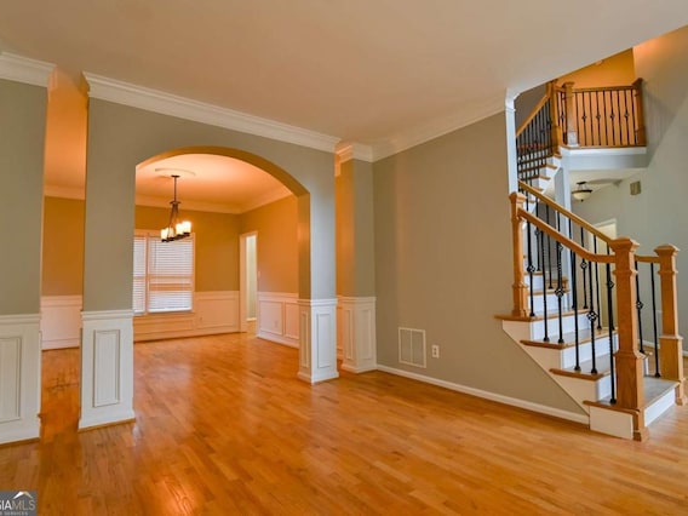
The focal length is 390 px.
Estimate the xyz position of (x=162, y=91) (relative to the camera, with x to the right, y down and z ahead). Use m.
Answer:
(-1.57, -1.44, 3.42)

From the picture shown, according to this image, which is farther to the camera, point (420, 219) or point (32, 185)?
point (420, 219)

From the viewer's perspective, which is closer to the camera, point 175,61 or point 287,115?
point 175,61

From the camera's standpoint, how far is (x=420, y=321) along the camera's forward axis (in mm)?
4352

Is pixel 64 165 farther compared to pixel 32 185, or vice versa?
pixel 64 165

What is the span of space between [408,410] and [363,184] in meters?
2.75

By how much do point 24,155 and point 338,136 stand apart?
2.89 metres

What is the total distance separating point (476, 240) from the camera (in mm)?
3806

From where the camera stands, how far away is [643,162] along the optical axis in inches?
231

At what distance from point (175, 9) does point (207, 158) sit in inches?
116

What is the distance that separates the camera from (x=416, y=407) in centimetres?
342

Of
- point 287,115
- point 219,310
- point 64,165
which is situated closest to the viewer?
point 287,115

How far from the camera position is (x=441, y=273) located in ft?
13.6

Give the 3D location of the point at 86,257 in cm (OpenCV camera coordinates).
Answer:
(-200, 0, 307)

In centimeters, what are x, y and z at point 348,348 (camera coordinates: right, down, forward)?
(6, 112, 484)

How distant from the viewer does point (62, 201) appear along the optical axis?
22.8ft

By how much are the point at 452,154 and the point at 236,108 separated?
86.6 inches

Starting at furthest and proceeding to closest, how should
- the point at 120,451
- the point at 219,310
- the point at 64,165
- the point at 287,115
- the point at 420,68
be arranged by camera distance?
1. the point at 219,310
2. the point at 64,165
3. the point at 287,115
4. the point at 420,68
5. the point at 120,451

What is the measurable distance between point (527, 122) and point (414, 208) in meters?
2.64

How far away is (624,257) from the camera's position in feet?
9.01

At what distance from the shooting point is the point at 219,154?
13.2 feet

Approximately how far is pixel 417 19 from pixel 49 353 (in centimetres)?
727

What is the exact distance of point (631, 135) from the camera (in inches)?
240
